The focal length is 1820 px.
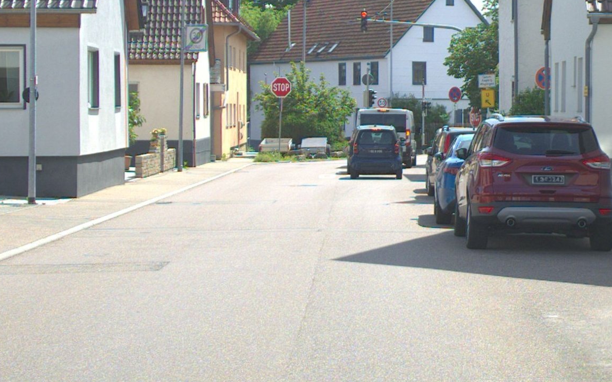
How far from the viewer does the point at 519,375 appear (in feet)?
36.2

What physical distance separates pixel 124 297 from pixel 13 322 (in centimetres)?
197

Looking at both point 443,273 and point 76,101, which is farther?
point 76,101

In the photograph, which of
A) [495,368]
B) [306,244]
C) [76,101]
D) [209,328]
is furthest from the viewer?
[76,101]

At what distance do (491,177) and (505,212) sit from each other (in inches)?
20.1

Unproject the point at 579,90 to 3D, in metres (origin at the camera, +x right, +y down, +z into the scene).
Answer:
(6.44, -2.36, 42.68)

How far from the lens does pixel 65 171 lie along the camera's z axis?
38.4 m

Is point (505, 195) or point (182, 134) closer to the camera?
point (505, 195)

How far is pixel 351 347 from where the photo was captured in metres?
12.5

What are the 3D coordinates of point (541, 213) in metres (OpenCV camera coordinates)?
(2.83, 0.27, 21.86)

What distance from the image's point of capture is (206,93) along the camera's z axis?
219 feet

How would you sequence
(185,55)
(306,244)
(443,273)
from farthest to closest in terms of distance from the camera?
1. (185,55)
2. (306,244)
3. (443,273)

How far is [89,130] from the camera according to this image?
126ft

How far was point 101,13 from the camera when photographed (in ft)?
127

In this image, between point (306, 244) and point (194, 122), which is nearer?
point (306, 244)

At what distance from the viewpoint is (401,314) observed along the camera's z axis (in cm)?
1468

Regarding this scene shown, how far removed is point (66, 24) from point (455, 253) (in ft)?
59.9

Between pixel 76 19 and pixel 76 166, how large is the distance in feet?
10.0

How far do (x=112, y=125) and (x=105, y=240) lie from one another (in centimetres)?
1605

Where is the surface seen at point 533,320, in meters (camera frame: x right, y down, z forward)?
(1.80, 1.02, 14.39)

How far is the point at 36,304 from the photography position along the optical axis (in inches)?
628

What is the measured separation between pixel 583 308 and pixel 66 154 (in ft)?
79.7

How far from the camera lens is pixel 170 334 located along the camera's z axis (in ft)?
43.7
